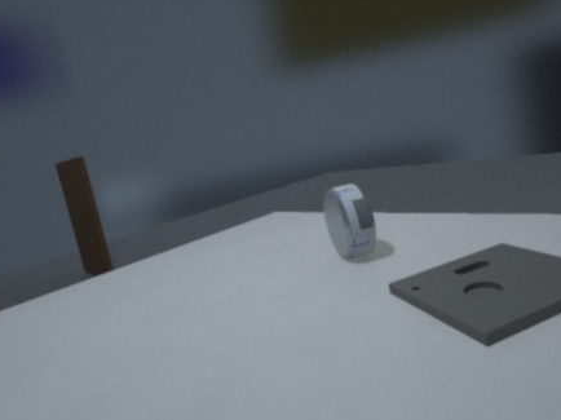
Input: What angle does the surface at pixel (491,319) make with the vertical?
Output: 90 degrees
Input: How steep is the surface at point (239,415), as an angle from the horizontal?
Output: 0 degrees
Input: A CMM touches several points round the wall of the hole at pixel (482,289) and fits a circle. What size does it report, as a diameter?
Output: 0.03 meters
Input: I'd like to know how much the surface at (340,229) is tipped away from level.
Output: 89 degrees
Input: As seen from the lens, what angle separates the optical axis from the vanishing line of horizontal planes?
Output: 10 degrees
